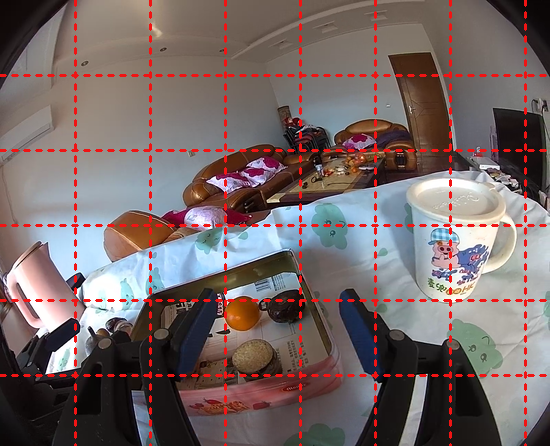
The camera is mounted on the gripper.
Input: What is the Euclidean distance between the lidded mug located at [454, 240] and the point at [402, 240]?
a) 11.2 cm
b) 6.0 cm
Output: a) 11.2 cm
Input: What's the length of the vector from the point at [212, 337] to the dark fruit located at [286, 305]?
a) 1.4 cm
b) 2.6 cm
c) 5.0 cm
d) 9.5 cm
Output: d) 9.5 cm
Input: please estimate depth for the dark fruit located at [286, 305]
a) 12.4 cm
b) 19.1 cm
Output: b) 19.1 cm
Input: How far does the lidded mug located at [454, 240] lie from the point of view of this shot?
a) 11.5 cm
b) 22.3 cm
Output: a) 11.5 cm
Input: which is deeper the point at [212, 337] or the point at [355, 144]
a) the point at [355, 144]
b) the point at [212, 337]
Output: a) the point at [355, 144]
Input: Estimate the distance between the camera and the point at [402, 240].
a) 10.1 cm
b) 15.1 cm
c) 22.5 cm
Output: c) 22.5 cm
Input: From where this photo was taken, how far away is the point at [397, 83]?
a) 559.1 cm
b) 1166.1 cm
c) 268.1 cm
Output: c) 268.1 cm
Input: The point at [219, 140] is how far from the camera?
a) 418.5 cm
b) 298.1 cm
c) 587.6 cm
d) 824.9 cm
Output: b) 298.1 cm
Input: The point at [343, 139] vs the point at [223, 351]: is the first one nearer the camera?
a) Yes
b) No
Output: b) No
